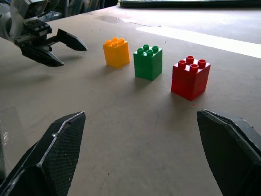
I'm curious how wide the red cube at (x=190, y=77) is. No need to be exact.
about 4 cm
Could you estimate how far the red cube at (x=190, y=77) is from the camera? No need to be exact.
about 18 cm
